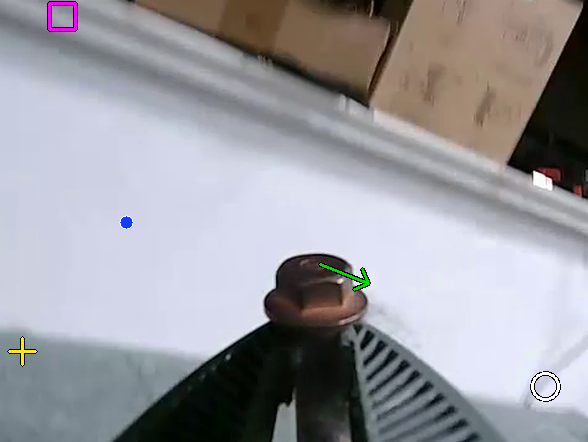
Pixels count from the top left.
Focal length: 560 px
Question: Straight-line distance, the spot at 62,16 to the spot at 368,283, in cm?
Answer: Best guess: 35.3 cm.

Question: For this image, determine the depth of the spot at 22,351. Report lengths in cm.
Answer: About 42.6 cm from the camera.

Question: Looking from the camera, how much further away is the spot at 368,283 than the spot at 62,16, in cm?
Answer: Looks like 17.9 cm.

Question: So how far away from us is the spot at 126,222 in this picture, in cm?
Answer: Looks like 45.6 cm.

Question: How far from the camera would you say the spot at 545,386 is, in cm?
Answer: It's about 73.1 cm away.

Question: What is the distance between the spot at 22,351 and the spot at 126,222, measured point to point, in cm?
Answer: Somewhere around 12.3 cm.

